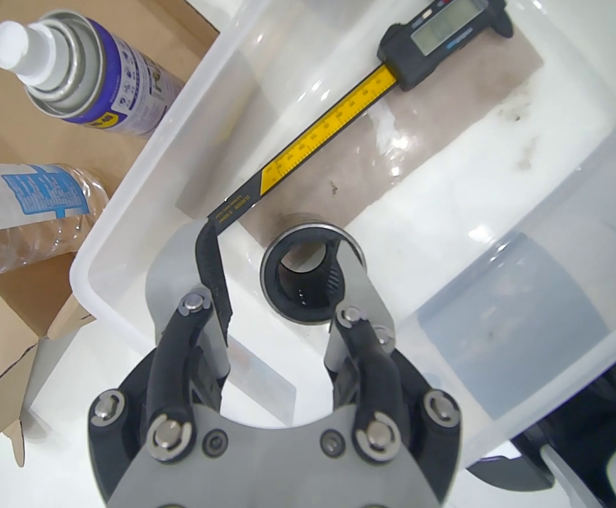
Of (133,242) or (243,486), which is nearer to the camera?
(243,486)

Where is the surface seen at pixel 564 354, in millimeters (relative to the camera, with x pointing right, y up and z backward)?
(110, -43, -121)

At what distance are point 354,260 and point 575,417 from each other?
2.511 feet

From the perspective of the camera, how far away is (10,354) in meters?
0.17

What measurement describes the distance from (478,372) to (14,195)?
0.892 feet

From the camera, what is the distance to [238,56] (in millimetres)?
98

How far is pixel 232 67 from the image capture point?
3.94 inches

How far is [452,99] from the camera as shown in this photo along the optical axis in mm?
177

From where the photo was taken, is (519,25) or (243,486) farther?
(519,25)

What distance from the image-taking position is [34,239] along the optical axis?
5.83 inches

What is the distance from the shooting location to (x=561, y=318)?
0.14 metres

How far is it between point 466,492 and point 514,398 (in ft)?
4.09

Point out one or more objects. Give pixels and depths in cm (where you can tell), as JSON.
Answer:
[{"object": "yellow-and-black digital caliper", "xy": [442, 27], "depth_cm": 15.3}, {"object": "short black-and-steel cylindrical bearing", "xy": [294, 305]}, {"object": "clear plastic bin", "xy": [126, 186]}]

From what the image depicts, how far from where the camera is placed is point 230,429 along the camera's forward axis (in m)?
0.06

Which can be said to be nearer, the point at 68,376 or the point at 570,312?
the point at 570,312

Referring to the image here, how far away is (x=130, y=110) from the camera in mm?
122

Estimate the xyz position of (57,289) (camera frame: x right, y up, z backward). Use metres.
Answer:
(-0.197, -0.028, -0.195)

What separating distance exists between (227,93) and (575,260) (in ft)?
0.64
